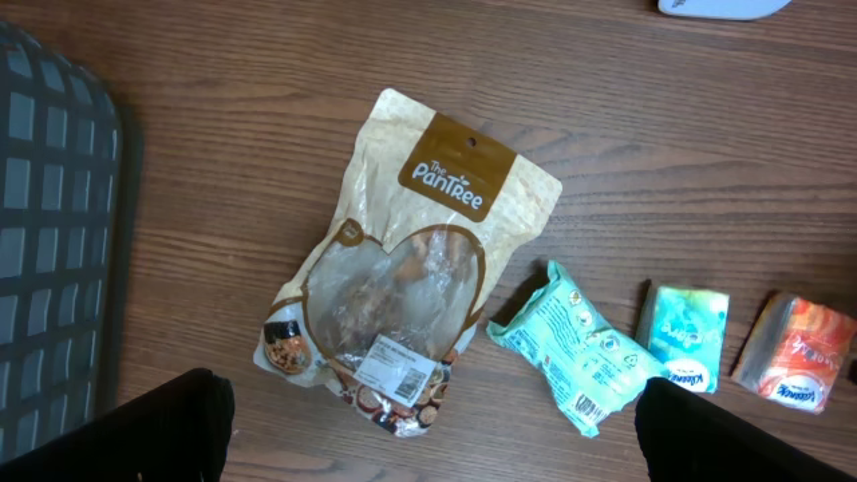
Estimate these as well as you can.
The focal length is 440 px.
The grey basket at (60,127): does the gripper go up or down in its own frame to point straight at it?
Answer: Up.
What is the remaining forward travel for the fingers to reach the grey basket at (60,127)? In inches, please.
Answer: 7.1 inches.
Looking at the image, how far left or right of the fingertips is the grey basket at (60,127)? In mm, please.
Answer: Left: 213 millimeters.
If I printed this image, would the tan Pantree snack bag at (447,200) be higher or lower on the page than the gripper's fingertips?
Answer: Higher.
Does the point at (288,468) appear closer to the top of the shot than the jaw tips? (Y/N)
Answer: N.
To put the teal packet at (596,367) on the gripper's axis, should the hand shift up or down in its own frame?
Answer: Down.
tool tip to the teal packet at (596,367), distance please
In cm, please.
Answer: 25.3 centimeters.
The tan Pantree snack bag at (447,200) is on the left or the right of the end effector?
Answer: Right.
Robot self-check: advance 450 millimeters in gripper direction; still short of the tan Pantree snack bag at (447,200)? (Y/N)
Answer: N.
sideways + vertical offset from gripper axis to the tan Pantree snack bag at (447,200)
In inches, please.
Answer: Right: 0.5 inches / down: 1.4 inches.
